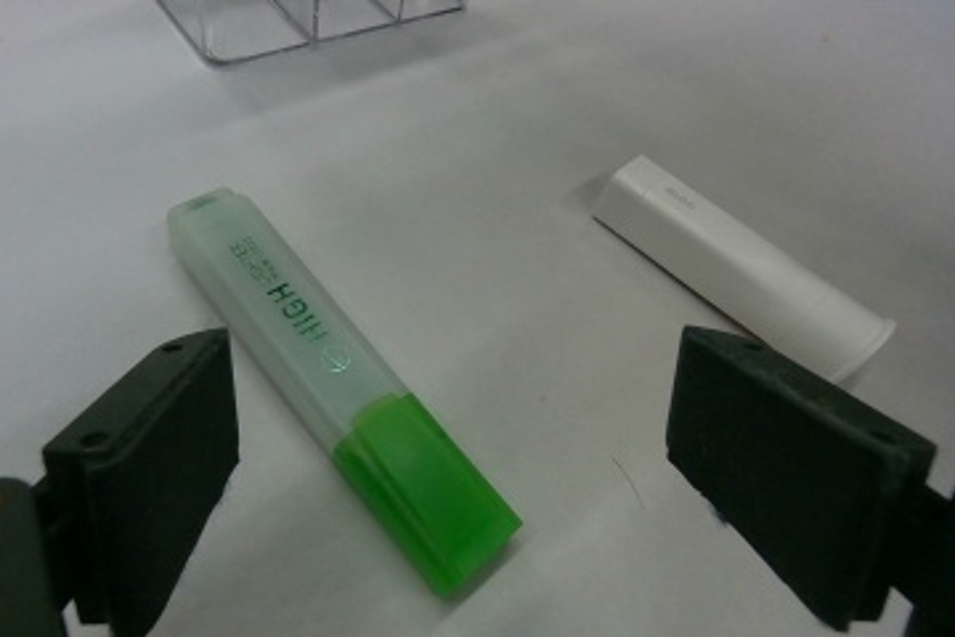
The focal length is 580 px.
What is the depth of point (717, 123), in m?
0.250
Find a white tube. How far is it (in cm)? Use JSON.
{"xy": [738, 266], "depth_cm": 17.1}
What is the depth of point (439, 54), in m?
0.242
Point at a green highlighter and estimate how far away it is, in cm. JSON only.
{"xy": [343, 386], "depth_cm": 13.5}
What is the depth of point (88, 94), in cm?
19.3
